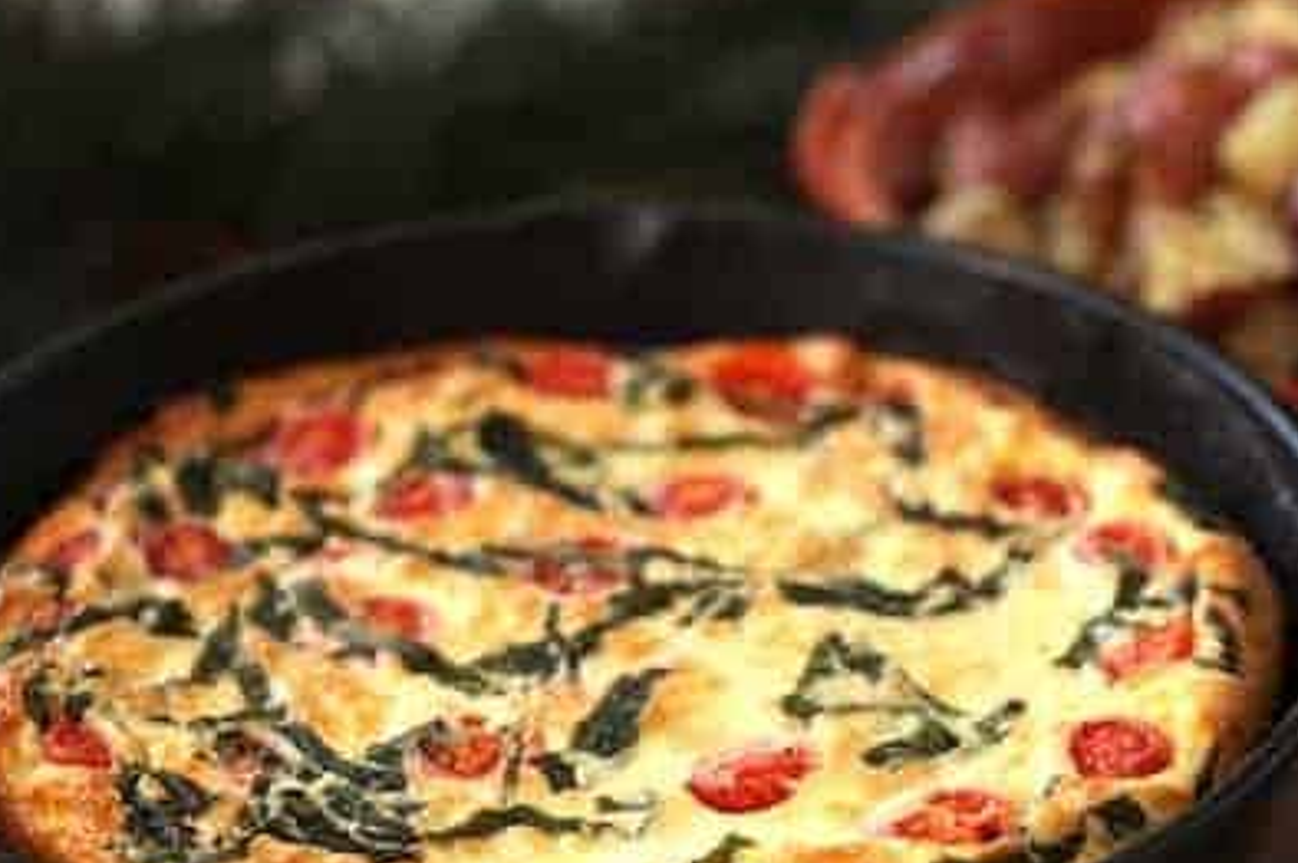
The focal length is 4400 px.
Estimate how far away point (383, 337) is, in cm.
100.2
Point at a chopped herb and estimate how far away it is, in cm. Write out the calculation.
Position in the image: (910, 601)
Endpoints: (789, 601), (1029, 558)
Size in the image = sqrt((1029 - 789)^2 + (601 - 558)^2) = 244 px
Physical size: about 5.1 cm
Distance from the camera = focal length * physical size / size in the image = 4400 * 5.1 / 244 = 92.0 cm
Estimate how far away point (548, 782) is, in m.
0.864
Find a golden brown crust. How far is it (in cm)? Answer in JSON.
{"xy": [597, 657], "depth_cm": 89.9}
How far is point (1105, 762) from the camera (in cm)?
85.7
